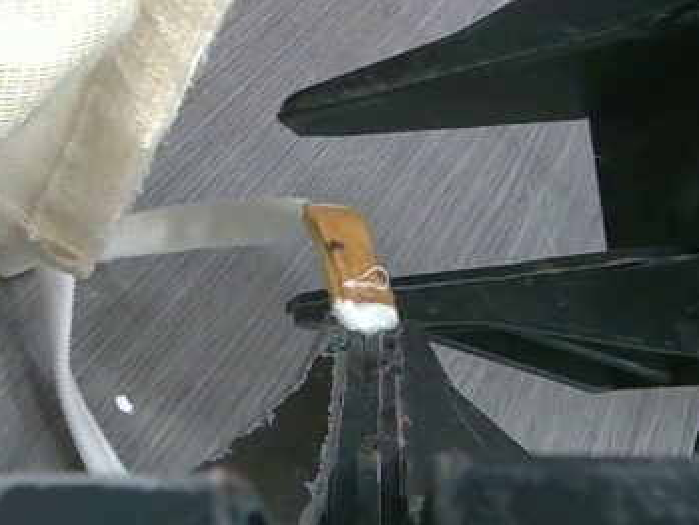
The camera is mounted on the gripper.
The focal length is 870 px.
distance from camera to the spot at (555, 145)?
approximately 15.1 inches
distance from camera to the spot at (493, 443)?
approximately 3.5 inches
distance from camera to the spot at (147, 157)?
approximately 6.1 inches
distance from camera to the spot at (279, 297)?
approximately 10.6 inches
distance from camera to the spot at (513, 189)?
approximately 13.9 inches
